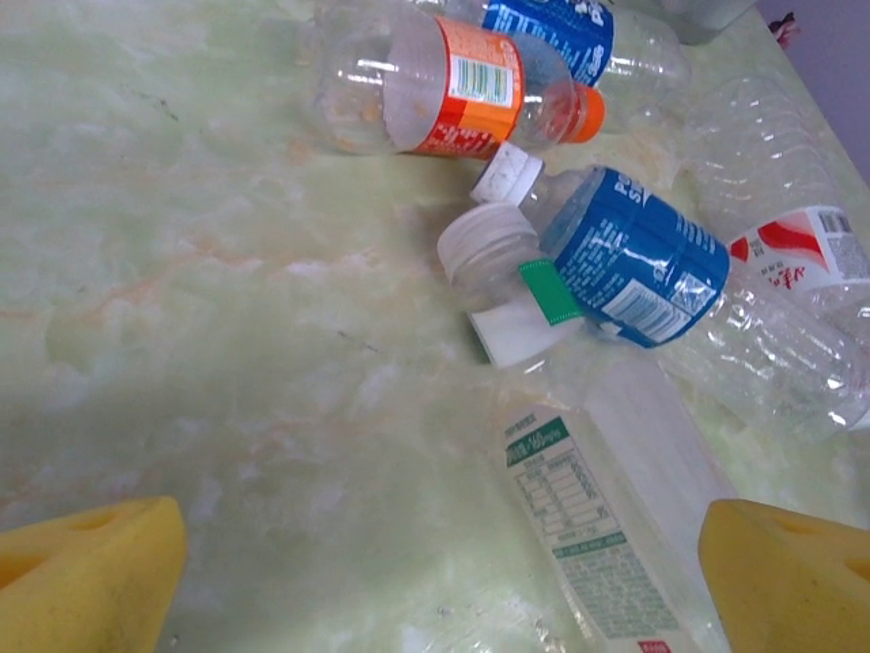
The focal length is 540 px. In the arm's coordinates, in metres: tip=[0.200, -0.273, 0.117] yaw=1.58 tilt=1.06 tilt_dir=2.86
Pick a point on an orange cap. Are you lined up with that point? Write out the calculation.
Orange cap: pixel (590, 114)
Spot straight below the gripper: (303, 540)
Offset right in the image: about 0.112 m
Offset up in the image: about 0.209 m
Image right, in the arm's axes = (cos(yaw), sin(yaw)) = (cos(1.58), sin(1.58)) = (-0.009, 1.000)
Image up, in the arm's axes = (-sin(yaw), cos(yaw)) = (-1.000, -0.009)
Move = offset right * image right + offset up * image up = 0.112 * (-0.009, 1.000) + 0.209 * (-1.000, -0.009) = (-0.210, 0.110) m
New position = tip + move = (0.200, -0.273) + (-0.210, 0.110) = (-0.010, -0.163) m
Length of the move = sqrt((-0.210)^2 + 0.110^2) = 0.237 m
Lined up (within 0.02 m)? 0.237 >= 0.02, so no
